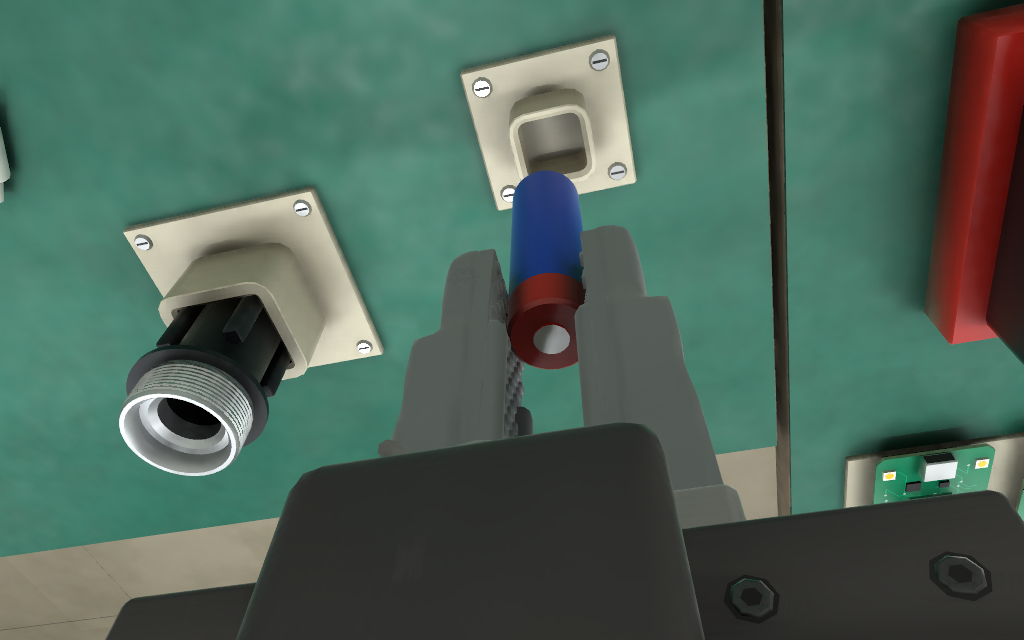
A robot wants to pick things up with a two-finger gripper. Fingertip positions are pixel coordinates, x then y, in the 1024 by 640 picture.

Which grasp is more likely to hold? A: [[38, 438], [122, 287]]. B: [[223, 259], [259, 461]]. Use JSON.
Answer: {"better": "B", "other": "misses"}

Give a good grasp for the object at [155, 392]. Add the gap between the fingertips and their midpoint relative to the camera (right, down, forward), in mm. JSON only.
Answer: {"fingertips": [[118, 321], [308, 411]], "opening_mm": 66, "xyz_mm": [-99, 16, 236]}

